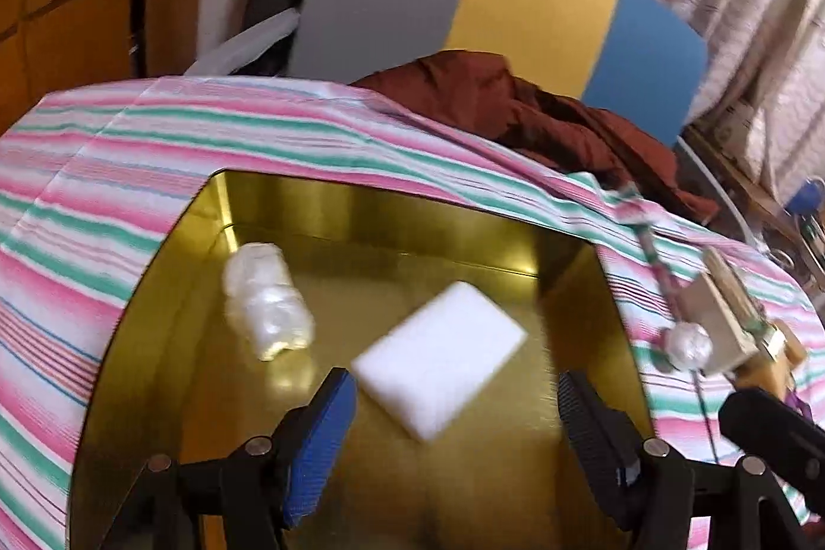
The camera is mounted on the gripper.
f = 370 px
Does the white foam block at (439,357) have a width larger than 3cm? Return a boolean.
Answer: True
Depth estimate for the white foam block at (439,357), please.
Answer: 198mm
